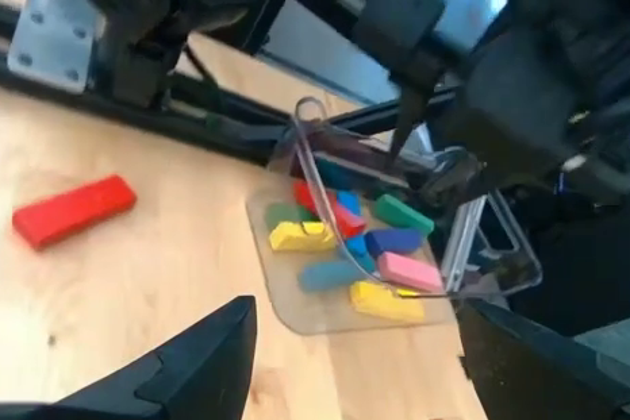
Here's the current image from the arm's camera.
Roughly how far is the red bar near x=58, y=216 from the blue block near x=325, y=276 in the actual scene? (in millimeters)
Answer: Just about 217 mm.
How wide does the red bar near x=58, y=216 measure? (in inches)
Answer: Looks like 1.0 in.
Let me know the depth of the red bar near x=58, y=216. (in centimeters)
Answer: I'd estimate 27.9 cm.
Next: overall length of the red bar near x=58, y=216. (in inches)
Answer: About 3.0 in.
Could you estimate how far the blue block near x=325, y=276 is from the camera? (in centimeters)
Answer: Depth: 40.2 cm.
